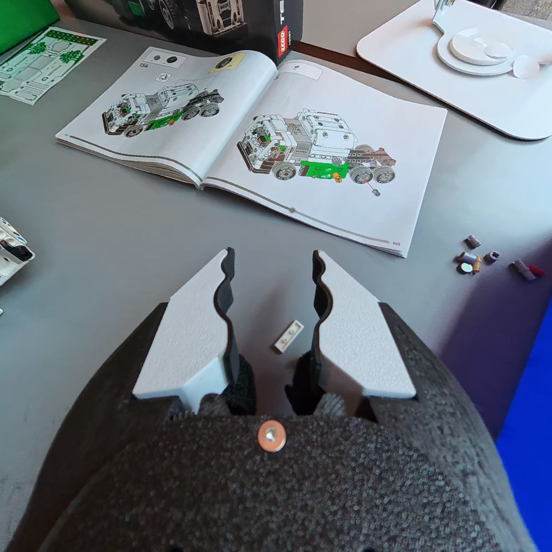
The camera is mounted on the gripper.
viewer distance to the spot at pixel 227,453: 4.7 centimeters.
viewer distance to the open instruction booklet @ 254,134: 21.7 centimeters.
viewer distance to the grey tabletop @ 119,224: 21.3 centimeters.
